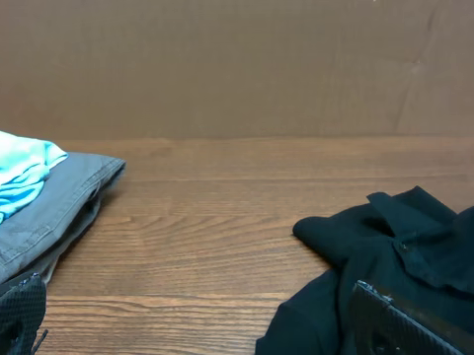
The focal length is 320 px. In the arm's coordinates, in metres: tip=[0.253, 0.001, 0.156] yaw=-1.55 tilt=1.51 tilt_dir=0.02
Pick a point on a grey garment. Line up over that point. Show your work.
Grey garment: at (45, 226)
Spot straight below the gripper: below the picture
Gap right in the picture ≈ -0.143 m
Gap up in the picture ≈ 0.172 m
Picture right, in the arm's axes = (cos(yaw), sin(yaw)) = (cos(-1.55), sin(-1.55)) = (0.021, -1.000)
Picture up, in the arm's axes = (-sin(yaw), cos(yaw)) = (1.000, 0.021)
Move = gap right × picture right + gap up × picture up = -0.143 × (0.021, -1.000) + 0.172 × (1.000, 0.021) = (0.169, 0.147) m
New position = tip + move = (0.253, 0.001) + (0.169, 0.147) = (0.422, 0.148) m
Distance to move = √(0.169² + 0.147²) = 0.224 m
Lined up before moving (within 0.02 m)? 0.224 ≥ 0.02, so no
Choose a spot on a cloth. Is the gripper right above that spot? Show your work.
Cloth: at (432, 252)
Spot straight below the gripper: below the picture
Gap right in the picture ≈ 0.234 m
Gap up in the picture ≈ 0.174 m
Picture right, in the arm's axes = (cos(yaw), sin(yaw)) = (cos(-1.55), sin(-1.55)) = (0.021, -1.000)
Picture up, in the arm's axes = (-sin(yaw), cos(yaw)) = (1.000, 0.021)
Move = gap right × picture right + gap up × picture up = 0.234 × (0.021, -1.000) + 0.174 × (1.000, 0.021) = (0.179, -0.230) m
New position = tip + move = (0.253, 0.001) + (0.179, -0.230) = (0.432, -0.229) m
Distance to move = √(0.179² + (-0.230)²) = 0.291 m
Lined up (within 0.02 m)? 0.291 ≥ 0.02, so no
